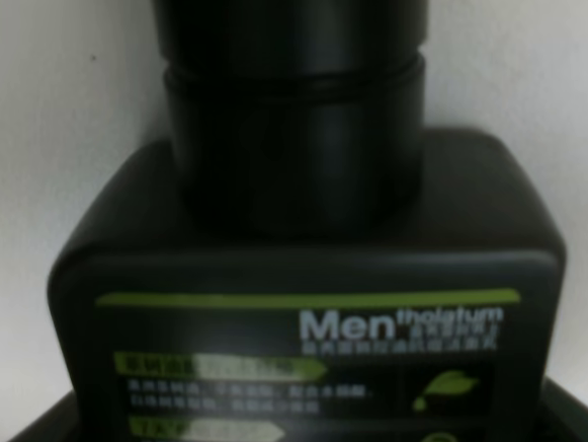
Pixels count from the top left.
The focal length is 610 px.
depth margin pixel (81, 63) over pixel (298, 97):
0.037 metres
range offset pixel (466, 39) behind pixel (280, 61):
0.030 metres
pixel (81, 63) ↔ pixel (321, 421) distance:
0.075 metres
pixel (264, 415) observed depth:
0.087 metres
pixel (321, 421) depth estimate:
0.087 metres
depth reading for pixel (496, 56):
0.103 metres
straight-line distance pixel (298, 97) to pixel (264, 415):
0.044 metres
